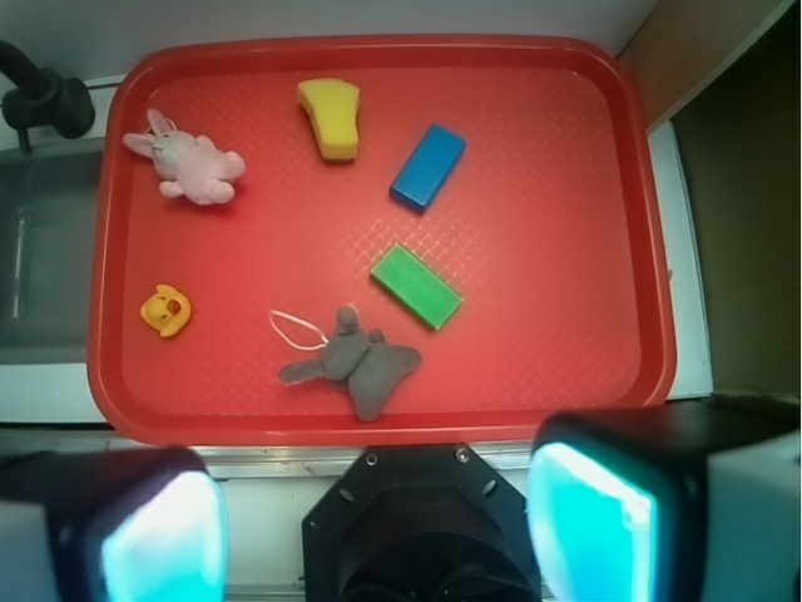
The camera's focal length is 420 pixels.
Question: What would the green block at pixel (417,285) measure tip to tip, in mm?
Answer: 61 millimetres

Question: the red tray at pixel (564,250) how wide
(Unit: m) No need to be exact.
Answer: 0.41 metres

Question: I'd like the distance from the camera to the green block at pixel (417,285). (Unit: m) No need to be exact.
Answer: 0.28 metres

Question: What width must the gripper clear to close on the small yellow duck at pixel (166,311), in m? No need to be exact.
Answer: 0.03 metres

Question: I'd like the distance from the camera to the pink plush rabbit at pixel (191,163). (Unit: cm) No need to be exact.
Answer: 28 centimetres

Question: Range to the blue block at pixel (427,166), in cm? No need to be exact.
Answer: 29 centimetres

